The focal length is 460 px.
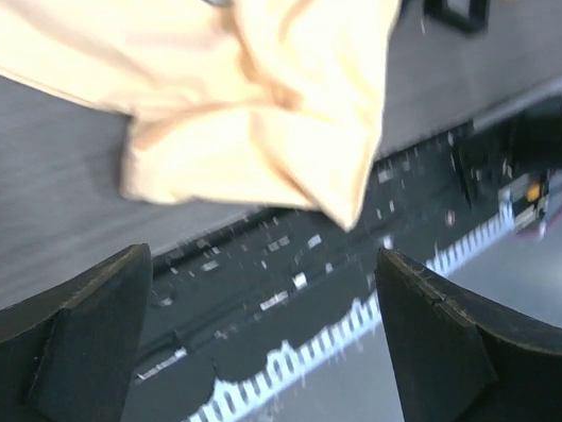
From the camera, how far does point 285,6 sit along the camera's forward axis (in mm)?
336

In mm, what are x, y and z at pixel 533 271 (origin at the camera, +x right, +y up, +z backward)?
(286, -68, -525)

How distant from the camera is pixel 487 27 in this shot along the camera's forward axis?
1.449 ft

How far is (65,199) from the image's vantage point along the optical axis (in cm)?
27.8

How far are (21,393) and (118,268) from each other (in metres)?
0.051

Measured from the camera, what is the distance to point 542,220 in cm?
52.4

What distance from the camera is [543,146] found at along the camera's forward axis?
0.447 m

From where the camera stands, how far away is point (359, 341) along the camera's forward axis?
0.398 m

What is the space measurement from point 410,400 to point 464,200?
378 millimetres

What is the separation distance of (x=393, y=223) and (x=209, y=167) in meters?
0.186

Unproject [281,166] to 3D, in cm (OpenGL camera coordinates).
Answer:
(0.0, 3.3, -33.5)

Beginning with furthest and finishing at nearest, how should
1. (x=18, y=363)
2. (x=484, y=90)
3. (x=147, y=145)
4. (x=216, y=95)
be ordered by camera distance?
(x=484, y=90) > (x=216, y=95) > (x=147, y=145) > (x=18, y=363)

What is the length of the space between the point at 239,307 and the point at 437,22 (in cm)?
32.1

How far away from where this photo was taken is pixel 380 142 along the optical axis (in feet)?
1.326

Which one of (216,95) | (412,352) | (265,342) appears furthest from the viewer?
(265,342)

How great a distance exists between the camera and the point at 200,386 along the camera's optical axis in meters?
0.323

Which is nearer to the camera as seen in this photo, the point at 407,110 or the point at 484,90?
the point at 407,110

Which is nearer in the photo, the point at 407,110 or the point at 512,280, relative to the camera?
the point at 407,110

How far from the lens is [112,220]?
292 mm

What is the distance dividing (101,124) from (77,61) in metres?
0.040

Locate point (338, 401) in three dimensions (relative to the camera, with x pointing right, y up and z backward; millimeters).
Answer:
(48, -160, -388)

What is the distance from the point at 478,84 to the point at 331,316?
11.09 inches
